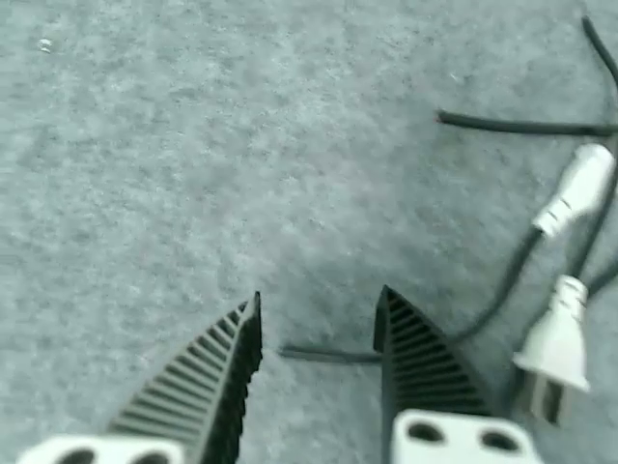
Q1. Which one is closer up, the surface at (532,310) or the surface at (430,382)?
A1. the surface at (430,382)

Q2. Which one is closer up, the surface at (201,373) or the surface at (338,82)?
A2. the surface at (201,373)

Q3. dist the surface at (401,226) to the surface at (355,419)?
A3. about 6.5 cm

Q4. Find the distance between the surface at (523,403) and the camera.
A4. about 14.7 cm

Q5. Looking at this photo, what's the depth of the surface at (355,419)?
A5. about 14.0 cm

